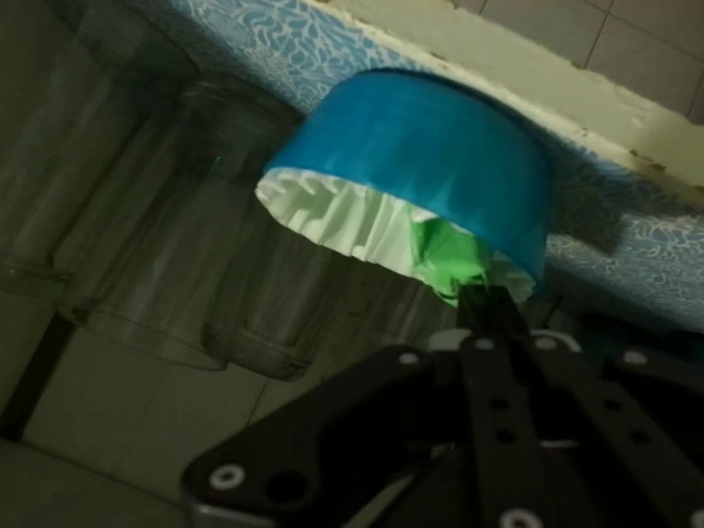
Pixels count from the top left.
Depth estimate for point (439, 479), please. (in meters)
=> 0.087 m.
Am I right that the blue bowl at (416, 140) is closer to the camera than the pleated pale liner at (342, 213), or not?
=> Yes.
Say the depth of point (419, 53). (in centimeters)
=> 17.4 cm.
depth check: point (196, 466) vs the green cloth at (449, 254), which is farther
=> The green cloth at (449, 254).
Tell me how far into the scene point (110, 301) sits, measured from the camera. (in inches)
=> 11.1 in.
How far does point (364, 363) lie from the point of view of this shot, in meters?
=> 0.120 m.
